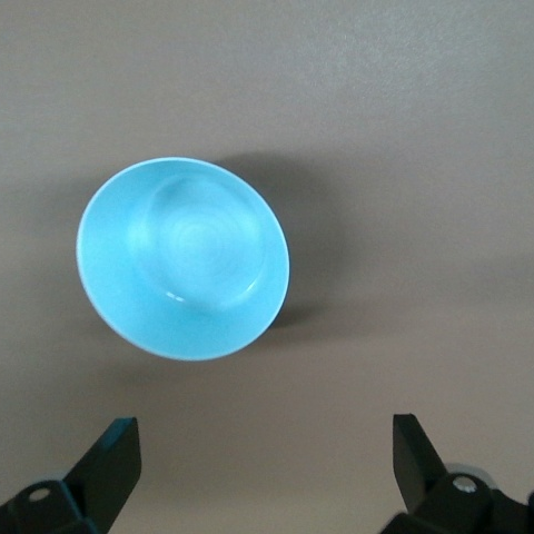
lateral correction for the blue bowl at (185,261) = left
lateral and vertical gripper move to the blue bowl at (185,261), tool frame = 0.064 m left / 0.048 m up
